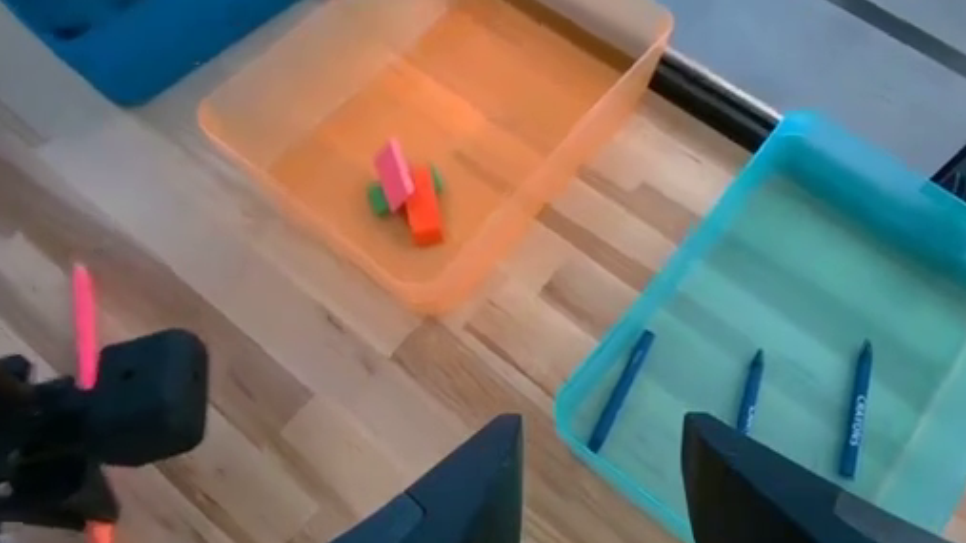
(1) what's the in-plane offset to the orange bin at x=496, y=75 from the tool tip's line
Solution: Left by 54 millimeters and up by 74 millimeters.
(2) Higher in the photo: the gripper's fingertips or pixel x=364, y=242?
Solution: Pixel x=364, y=242.
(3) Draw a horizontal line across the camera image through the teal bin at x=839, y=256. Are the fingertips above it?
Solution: No.
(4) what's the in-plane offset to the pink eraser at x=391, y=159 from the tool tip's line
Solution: Left by 118 millimeters and up by 20 millimeters.
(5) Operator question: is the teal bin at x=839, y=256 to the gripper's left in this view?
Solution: No.
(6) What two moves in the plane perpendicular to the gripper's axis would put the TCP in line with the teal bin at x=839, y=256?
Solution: Right by 183 millimeters and down by 42 millimeters.
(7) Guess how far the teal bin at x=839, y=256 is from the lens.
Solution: 417 millimeters.
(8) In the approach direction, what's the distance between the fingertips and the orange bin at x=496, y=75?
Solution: 402 millimeters.
